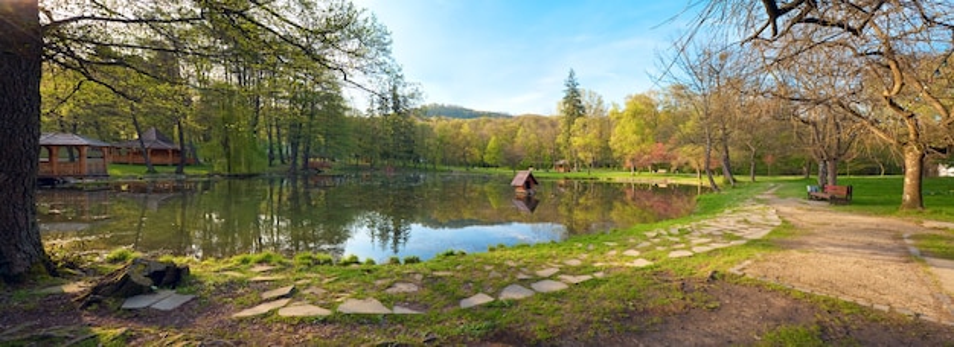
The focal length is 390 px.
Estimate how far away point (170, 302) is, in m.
3.229
